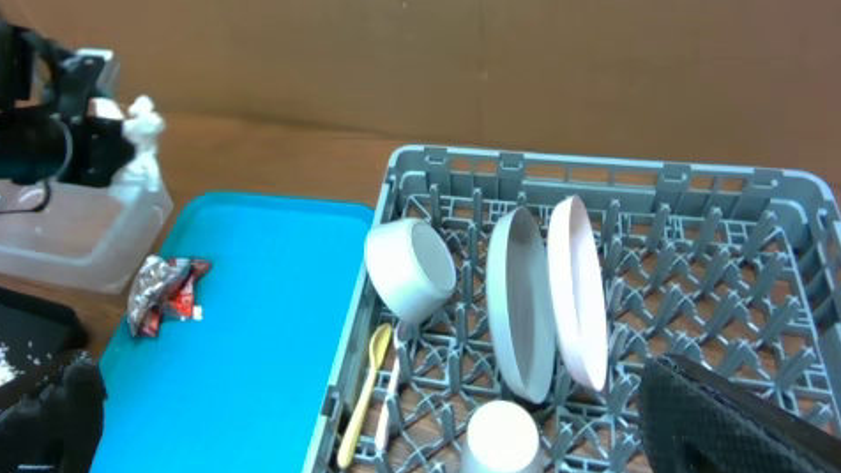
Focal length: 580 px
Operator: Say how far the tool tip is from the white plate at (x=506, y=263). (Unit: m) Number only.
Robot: 0.413
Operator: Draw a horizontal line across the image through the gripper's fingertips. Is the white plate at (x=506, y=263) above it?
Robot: yes
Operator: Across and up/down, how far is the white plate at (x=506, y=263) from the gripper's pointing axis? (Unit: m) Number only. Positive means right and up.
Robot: [0.114, -0.203]
